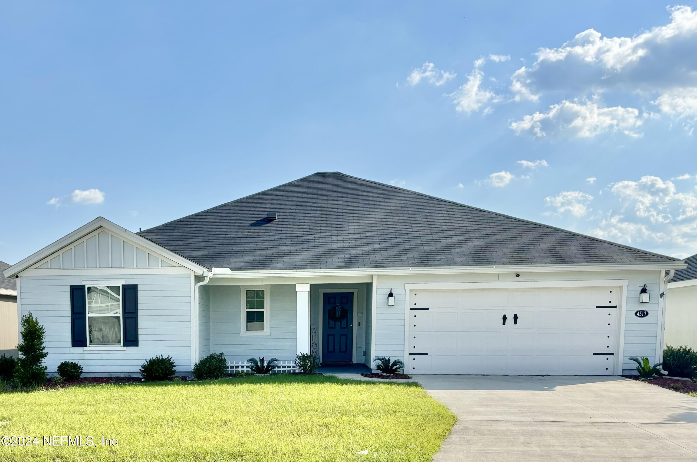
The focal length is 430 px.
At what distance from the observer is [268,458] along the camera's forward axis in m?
4.56

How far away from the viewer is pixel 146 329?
33.7ft

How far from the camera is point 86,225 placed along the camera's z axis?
10.0 meters

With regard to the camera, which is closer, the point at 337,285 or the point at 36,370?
the point at 36,370

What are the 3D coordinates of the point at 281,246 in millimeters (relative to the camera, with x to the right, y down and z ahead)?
(-1857, 434, 12117)

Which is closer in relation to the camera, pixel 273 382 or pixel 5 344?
pixel 273 382

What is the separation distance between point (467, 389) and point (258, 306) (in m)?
5.82

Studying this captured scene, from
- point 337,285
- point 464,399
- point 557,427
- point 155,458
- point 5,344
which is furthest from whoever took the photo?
point 5,344

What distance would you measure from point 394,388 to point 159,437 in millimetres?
4724

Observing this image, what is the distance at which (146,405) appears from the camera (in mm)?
6914

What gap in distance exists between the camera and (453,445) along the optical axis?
5.16 meters

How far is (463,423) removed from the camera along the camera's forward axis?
6.11m

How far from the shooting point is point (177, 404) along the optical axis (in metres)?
7.00

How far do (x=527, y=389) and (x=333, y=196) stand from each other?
8.81 meters

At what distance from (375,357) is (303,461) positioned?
21.5 ft

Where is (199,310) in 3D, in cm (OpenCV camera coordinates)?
(-367, 196, 1070)

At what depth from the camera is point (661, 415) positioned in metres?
7.02

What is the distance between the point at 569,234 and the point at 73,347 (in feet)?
43.7

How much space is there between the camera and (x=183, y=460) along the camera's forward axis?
4.55 meters

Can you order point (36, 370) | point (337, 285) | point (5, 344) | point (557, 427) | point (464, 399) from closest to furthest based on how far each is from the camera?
1. point (557, 427)
2. point (464, 399)
3. point (36, 370)
4. point (337, 285)
5. point (5, 344)

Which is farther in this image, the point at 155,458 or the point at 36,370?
the point at 36,370

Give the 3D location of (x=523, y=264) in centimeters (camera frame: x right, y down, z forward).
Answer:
(434, 83, 1079)

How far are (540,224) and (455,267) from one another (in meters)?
4.11
